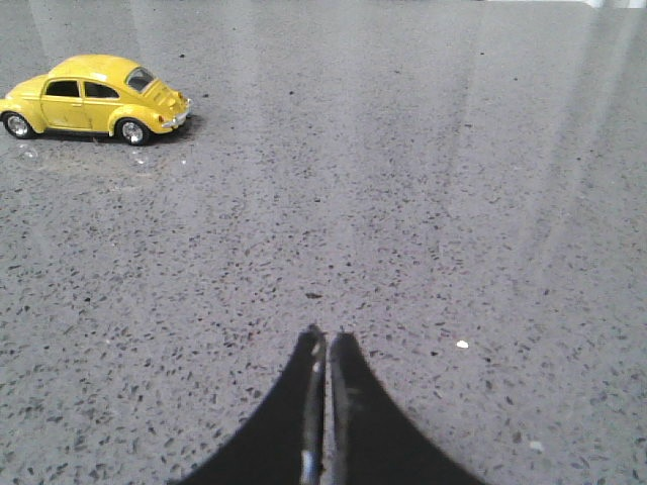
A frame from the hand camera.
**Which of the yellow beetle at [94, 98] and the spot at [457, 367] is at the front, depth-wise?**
spot at [457, 367]

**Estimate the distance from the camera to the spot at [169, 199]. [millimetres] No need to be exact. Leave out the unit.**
245

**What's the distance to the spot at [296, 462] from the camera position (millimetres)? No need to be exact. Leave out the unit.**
66

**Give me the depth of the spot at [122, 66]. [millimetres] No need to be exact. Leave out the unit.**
288

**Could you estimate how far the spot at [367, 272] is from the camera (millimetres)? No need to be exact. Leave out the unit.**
202

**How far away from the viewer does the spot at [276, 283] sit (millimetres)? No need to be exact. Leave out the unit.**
196

